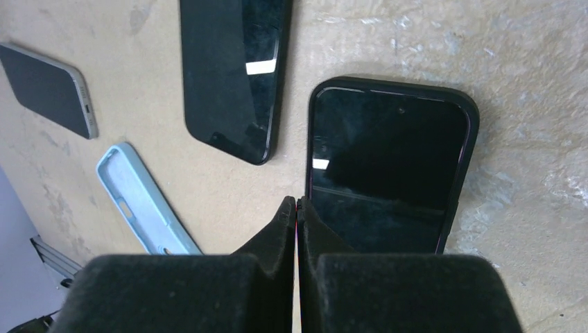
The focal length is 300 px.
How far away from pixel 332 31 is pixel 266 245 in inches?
4.16

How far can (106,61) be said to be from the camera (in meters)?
0.244

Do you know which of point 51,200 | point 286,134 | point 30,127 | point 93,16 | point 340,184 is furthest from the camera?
point 51,200

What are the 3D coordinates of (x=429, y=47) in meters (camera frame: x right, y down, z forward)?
(0.053, -0.051, 0.123)

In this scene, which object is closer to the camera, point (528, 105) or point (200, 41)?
point (528, 105)

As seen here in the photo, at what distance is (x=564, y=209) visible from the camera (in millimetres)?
121

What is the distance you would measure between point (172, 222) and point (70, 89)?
15.7 centimetres

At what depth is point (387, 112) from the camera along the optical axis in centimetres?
13.1

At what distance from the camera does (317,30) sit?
0.144 meters

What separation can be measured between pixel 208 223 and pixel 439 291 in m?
0.251

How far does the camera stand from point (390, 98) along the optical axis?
0.128 meters

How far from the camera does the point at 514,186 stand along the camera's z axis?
12.7 cm

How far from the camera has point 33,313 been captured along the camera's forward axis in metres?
0.672

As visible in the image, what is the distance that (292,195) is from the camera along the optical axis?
0.197m

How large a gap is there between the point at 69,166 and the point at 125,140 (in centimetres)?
16.4

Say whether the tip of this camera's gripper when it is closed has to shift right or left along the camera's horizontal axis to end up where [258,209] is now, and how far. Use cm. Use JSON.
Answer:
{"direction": "left", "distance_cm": 2.8}

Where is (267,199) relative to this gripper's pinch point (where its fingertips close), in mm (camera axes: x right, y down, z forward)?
(-21, 4, 61)

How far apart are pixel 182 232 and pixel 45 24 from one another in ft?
0.737

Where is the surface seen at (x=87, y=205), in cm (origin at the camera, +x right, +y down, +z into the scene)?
(-28.5, 4.6, 40.1)

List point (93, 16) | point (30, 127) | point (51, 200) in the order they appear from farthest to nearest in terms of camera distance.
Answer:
point (51, 200), point (30, 127), point (93, 16)

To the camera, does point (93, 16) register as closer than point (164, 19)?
No

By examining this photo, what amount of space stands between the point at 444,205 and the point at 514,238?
37mm

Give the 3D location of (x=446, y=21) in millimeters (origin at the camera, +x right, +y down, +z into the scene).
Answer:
(57, -58, 116)

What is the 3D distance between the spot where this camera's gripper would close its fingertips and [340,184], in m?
0.026

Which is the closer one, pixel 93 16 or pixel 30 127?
pixel 93 16

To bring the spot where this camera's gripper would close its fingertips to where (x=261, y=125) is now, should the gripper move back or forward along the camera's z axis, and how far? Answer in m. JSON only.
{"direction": "forward", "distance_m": 0.025}

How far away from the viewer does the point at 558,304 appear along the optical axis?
13.8 cm
